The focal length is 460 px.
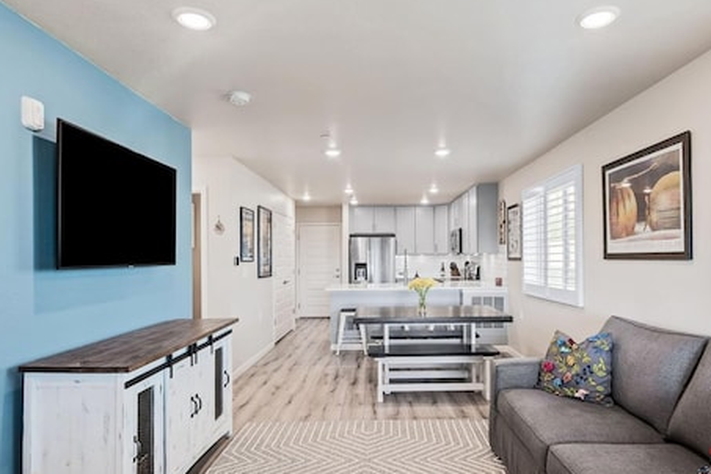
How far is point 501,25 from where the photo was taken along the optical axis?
2.11 m

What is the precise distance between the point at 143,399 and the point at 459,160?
3.91m

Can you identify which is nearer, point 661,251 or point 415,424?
point 661,251

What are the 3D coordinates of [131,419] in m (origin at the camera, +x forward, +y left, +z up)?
(2.10, 1.00, -0.82)

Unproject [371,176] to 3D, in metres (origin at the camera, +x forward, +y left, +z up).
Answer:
(5.96, -0.22, 0.78)

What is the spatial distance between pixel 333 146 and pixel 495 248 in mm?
3262

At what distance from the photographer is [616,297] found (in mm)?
3329

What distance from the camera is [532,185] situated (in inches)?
202

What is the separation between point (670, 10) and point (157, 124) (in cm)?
321

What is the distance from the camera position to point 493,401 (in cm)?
288

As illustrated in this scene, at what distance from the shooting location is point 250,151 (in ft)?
15.4

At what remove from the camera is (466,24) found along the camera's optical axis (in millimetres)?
2104

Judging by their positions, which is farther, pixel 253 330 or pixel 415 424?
pixel 253 330

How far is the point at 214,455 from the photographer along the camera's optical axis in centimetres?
307

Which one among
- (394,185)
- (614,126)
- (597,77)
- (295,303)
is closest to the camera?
(597,77)

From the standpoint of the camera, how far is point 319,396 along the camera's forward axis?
14.3 feet

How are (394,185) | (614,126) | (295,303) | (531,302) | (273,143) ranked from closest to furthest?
(614,126) < (273,143) < (531,302) < (394,185) < (295,303)

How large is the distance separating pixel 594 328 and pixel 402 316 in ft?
5.49

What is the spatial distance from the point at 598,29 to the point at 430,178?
3985 mm

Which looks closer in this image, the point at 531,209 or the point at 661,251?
the point at 661,251

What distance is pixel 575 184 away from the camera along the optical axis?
4.03m

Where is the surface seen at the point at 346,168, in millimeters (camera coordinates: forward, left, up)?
(5472, 97, 811)

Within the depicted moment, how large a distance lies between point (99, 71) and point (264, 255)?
12.0 feet
